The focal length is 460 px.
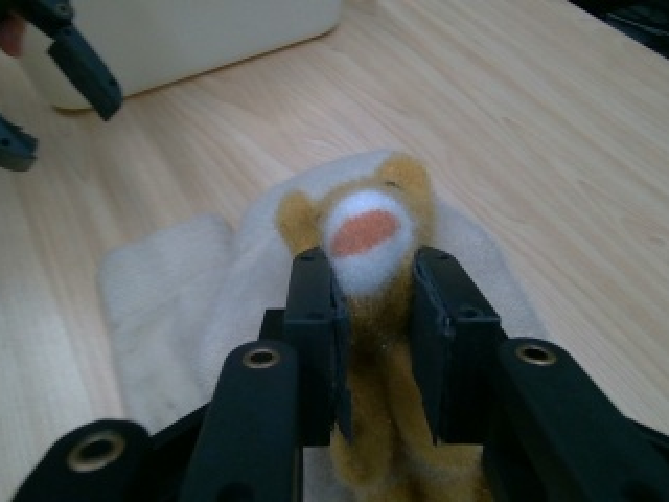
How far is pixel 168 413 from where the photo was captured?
8.76 inches

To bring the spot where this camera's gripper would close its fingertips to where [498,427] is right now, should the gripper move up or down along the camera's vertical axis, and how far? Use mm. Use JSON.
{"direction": "down", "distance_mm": 22}

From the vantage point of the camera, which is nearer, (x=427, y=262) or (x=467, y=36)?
(x=427, y=262)

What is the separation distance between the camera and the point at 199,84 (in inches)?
14.37

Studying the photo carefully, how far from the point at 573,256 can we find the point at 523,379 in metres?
0.25

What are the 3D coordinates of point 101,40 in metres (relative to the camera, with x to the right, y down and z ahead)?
(-0.159, -0.144, 0.307)

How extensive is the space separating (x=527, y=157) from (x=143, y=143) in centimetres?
28.0

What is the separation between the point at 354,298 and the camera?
0.313ft

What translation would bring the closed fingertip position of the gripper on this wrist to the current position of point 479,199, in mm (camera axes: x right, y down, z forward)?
(90, -41, 195)

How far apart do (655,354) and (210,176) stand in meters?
0.29

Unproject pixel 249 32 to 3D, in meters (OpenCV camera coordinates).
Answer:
(-0.068, -0.175, 0.363)

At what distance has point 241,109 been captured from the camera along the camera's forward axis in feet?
1.15

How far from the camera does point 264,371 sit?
66 mm

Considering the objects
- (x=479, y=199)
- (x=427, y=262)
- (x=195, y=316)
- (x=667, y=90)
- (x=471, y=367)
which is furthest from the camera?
(x=667, y=90)

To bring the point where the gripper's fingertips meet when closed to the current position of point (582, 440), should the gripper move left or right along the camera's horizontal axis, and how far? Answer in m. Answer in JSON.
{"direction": "right", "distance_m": 0.021}

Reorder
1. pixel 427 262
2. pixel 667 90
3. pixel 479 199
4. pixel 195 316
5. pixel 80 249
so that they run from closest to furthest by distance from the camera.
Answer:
pixel 427 262, pixel 195 316, pixel 80 249, pixel 479 199, pixel 667 90

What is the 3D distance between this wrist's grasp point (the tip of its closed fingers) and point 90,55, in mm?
193

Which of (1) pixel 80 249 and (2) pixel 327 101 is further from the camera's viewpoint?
(2) pixel 327 101

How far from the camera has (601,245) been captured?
29.0cm

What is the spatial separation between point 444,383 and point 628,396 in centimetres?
21.7

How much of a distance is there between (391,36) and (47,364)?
0.37 metres

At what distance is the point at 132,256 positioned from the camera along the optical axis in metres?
0.27

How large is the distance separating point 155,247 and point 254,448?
24.8 centimetres

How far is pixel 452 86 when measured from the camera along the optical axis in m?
0.38

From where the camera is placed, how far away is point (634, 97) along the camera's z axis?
375 mm

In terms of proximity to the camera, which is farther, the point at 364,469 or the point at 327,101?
the point at 327,101

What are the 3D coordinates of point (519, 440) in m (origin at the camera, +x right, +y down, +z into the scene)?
(0.027, 0.028, 0.066)
